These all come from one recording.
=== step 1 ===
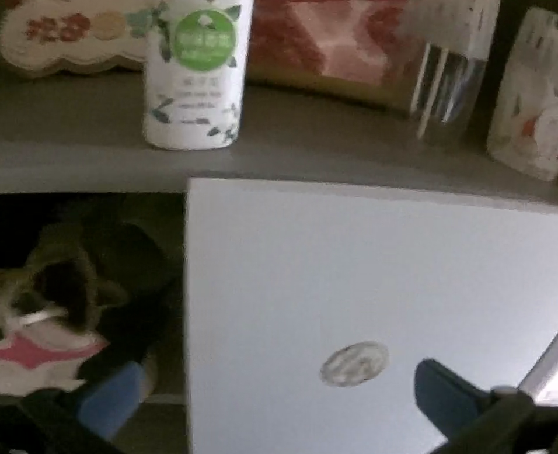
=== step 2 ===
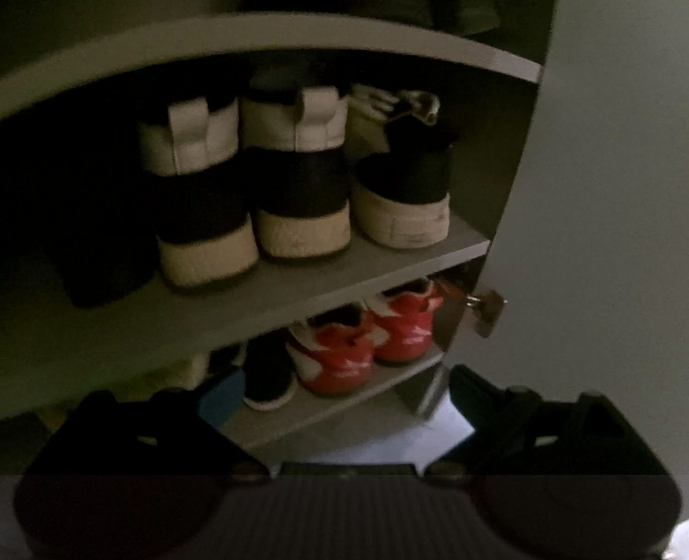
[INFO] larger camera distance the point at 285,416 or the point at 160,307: The point at 285,416
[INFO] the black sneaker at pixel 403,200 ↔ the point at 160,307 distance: 0.19 meters
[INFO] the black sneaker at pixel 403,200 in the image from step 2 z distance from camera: 0.25 meters
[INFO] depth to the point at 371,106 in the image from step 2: 0.24 meters
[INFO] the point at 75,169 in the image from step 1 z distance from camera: 0.23 meters
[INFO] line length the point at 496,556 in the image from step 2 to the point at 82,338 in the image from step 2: 0.25 meters
